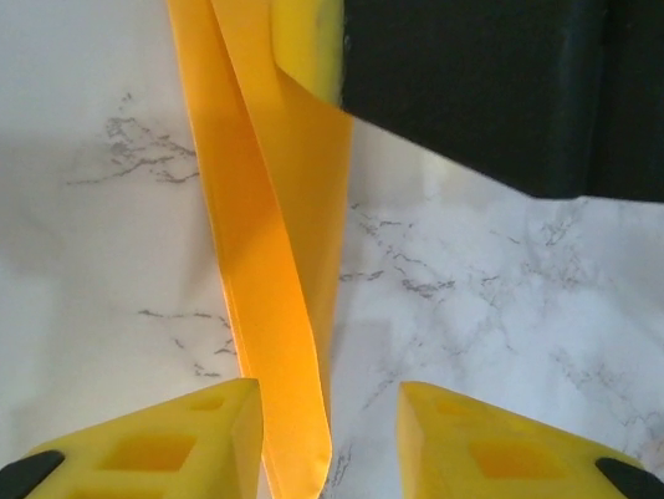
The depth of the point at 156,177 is 10.3 cm.
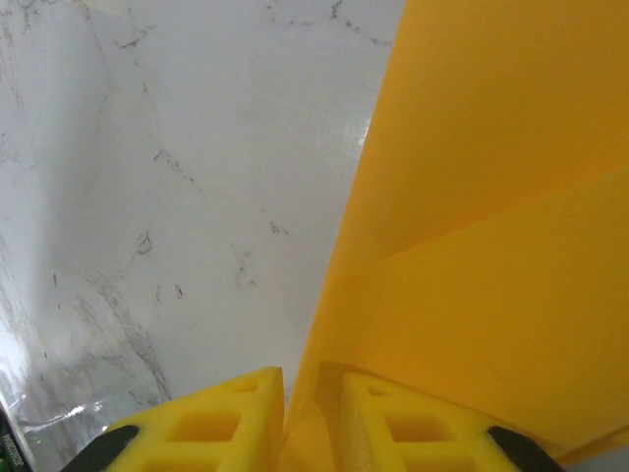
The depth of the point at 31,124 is 20.8 cm.
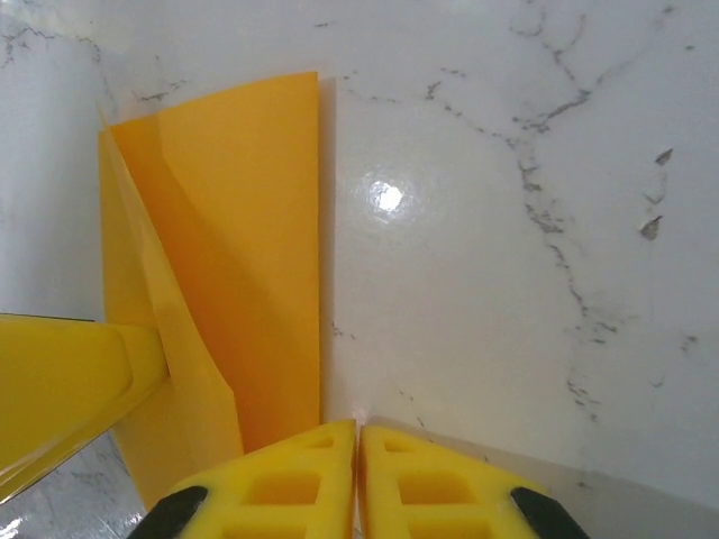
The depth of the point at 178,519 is 5.6 cm.
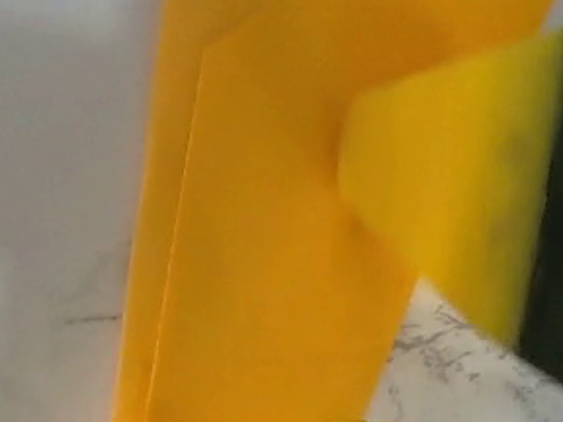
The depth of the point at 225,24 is 10.1 cm.
